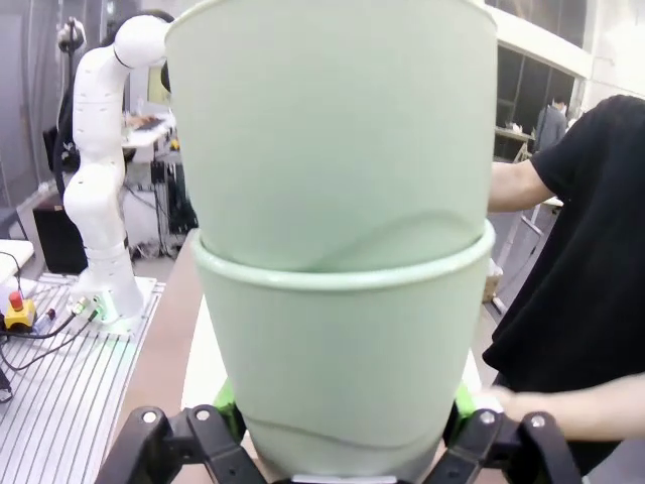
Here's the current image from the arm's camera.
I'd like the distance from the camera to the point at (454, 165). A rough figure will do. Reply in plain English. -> The point at (454, 165) appears at a camera distance of 6 centimeters.
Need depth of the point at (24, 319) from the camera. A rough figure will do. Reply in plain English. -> The camera sees the point at (24, 319) at a depth of 70 centimeters.
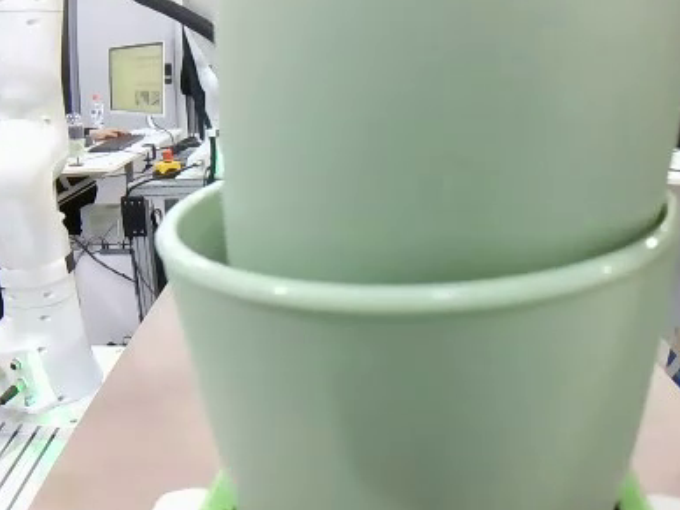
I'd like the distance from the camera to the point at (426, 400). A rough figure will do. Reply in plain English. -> The point at (426, 400) appears at a camera distance of 7 centimeters.
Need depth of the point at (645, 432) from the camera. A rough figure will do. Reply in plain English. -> The camera sees the point at (645, 432) at a depth of 51 centimeters.
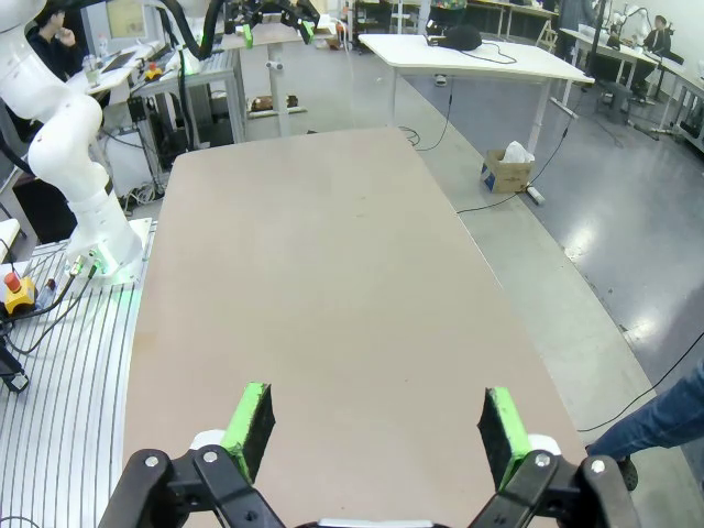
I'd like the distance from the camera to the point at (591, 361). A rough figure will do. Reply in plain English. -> The point at (591, 361) appears at a camera distance of 155 centimeters.
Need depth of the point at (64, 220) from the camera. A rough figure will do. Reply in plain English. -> The camera sees the point at (64, 220) at a depth of 189 centimeters.
